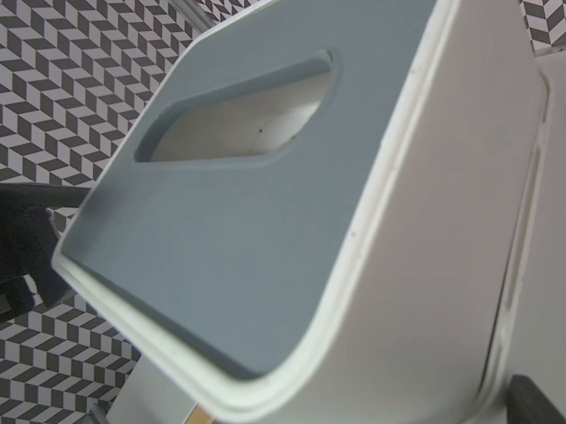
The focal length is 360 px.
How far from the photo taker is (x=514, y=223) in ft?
0.295

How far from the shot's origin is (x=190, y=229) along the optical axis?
0.107 m

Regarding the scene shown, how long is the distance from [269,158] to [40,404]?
0.837 meters

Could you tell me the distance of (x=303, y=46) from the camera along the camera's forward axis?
4.20 inches

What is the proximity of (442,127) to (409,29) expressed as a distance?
2.2 cm

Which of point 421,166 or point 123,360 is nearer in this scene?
point 421,166

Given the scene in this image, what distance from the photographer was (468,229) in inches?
2.94

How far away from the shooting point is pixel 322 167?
75 mm

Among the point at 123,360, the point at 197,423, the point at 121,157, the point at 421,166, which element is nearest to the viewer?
the point at 421,166

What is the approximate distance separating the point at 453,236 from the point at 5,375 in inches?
32.93

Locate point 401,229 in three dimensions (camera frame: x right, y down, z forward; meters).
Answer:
(0.022, 0.003, 0.062)

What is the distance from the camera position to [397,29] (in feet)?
0.246

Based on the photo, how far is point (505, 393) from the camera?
0.275 feet

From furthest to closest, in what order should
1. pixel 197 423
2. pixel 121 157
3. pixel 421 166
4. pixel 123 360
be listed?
pixel 123 360 > pixel 197 423 > pixel 121 157 > pixel 421 166

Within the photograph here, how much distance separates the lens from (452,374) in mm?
75

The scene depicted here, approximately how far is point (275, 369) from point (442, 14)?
0.070 meters

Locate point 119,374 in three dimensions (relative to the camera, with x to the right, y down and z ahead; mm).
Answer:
(-312, 303, 819)

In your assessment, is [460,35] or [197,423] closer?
[460,35]

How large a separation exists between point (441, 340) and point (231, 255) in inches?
1.93

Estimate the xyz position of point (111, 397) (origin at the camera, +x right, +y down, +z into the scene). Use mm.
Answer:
(-326, 342, 818)

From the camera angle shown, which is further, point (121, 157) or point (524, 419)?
point (121, 157)

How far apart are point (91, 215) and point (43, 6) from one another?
0.694m

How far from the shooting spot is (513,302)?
0.087m
